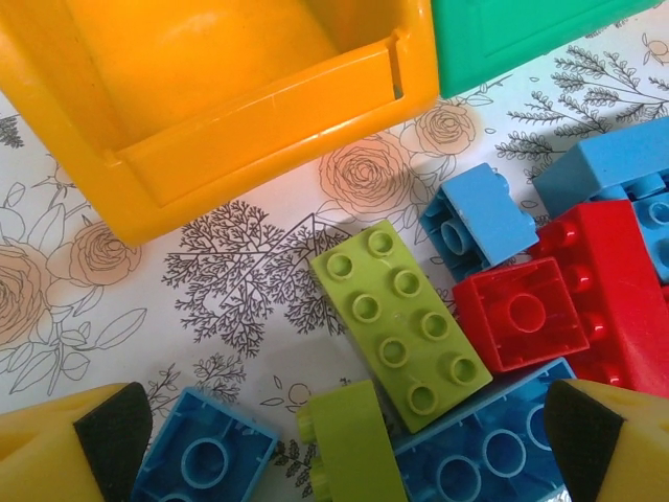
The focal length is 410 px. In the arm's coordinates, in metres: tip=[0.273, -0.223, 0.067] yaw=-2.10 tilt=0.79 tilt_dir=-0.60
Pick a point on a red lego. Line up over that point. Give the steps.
Red lego: at (518, 318)
Spot straight below the gripper: (340, 399)
Offset right in the image ≈ 0.060 m
Offset up in the image ≈ 0.025 m
Image right, in the arm's axes = (cos(yaw), sin(yaw)) = (cos(-2.10), sin(-2.10)) = (-0.505, -0.863)
Image up, in the arm's axes = (-sin(yaw), cos(yaw)) = (0.863, -0.505)
Move = offset right · image right + offset up · image up = 0.060 · (-0.505, -0.863) + 0.025 · (0.863, -0.505) = (-0.009, -0.064) m
Goal = tip + move = (0.273, -0.223) + (-0.009, -0.064) = (0.264, -0.287) m
Length of the move = √((-0.009)² + (-0.064)²) = 0.065 m
Lined up already (within 0.02 m)? 0.065 ≥ 0.02, so no
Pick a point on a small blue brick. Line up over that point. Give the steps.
Small blue brick: at (475, 225)
Spot straight below the gripper: (340, 399)
Offset right in the image ≈ 0.044 m
Offset up in the image ≈ 0.052 m
Image right, in the arm's axes = (cos(yaw), sin(yaw)) = (cos(-2.10), sin(-2.10)) = (-0.505, -0.863)
Image up, in the arm's axes = (-sin(yaw), cos(yaw)) = (0.863, -0.505)
Move = offset right · image right + offset up · image up = 0.044 · (-0.505, -0.863) + 0.052 · (0.863, -0.505) = (0.023, -0.064) m
Goal = tip + move = (0.273, -0.223) + (0.023, -0.064) = (0.296, -0.287) m
Length of the move = √(0.023² + (-0.064)²) = 0.068 m
Lined up already (within 0.02 m)? 0.068 ≥ 0.02, so no
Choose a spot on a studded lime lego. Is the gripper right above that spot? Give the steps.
Studded lime lego: at (416, 349)
Spot straight below the gripper: (340, 399)
Offset right in the image ≈ 0.025 m
Offset up in the image ≈ 0.015 m
Image right, in the arm's axes = (cos(yaw), sin(yaw)) = (cos(-2.10), sin(-2.10)) = (-0.505, -0.863)
Image up, in the arm's axes = (-sin(yaw), cos(yaw)) = (0.863, -0.505)
Move = offset right · image right + offset up · image up = 0.025 · (-0.505, -0.863) + 0.015 · (0.863, -0.505) = (0.000, -0.029) m
Goal = tip + move = (0.273, -0.223) + (0.000, -0.029) = (0.273, -0.252) m
Length of the move = √(0.000² + (-0.029)²) = 0.029 m
Lined up (within 0.02 m)? 0.029 ≥ 0.02, so no
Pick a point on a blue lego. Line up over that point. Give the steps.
Blue lego: at (210, 454)
Spot straight below the gripper: (340, 399)
Offset right in the image ≈ -0.038 m
Offset up in the image ≈ -0.016 m
Image right, in the arm's axes = (cos(yaw), sin(yaw)) = (cos(-2.10), sin(-2.10)) = (-0.505, -0.863)
Image up, in the arm's axes = (-sin(yaw), cos(yaw)) = (0.863, -0.505)
Move = offset right · image right + offset up · image up = -0.038 · (-0.505, -0.863) + (-0.016) · (0.863, -0.505) = (0.005, 0.041) m
Goal = tip + move = (0.273, -0.223) + (0.005, 0.041) = (0.278, -0.182) m
Length of the move = √(0.005² + 0.041²) = 0.041 m
Lined up already (within 0.02 m)? 0.041 ≥ 0.02, so no
